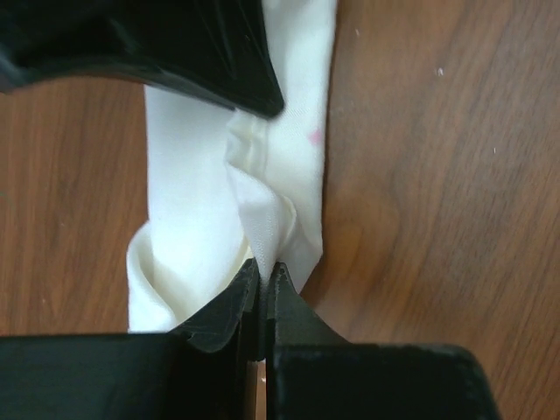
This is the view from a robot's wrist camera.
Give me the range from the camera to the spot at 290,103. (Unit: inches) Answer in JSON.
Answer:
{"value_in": 7}
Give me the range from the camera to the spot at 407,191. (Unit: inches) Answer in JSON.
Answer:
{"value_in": 7}
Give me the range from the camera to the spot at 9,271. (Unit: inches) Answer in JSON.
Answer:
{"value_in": 10}
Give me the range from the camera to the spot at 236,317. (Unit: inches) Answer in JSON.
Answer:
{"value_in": 3}
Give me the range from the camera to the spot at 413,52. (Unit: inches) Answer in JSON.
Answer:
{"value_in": 7}
